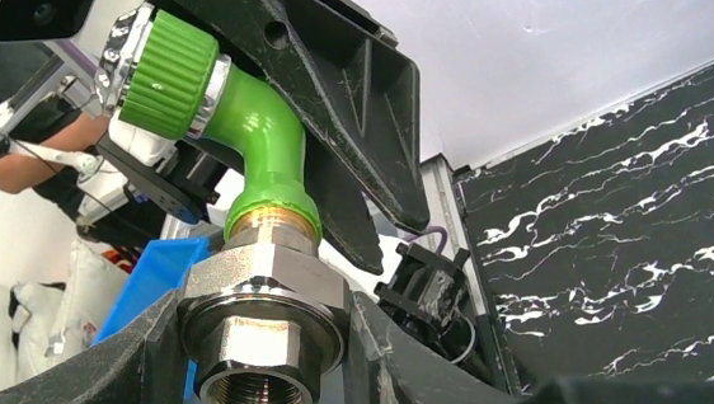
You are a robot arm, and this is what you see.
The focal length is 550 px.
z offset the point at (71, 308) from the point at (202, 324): 71.8 inches
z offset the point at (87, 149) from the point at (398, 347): 47.3 inches
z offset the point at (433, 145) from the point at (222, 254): 27.2 inches
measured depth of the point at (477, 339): 23.5 inches
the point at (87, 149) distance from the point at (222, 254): 52.9 inches
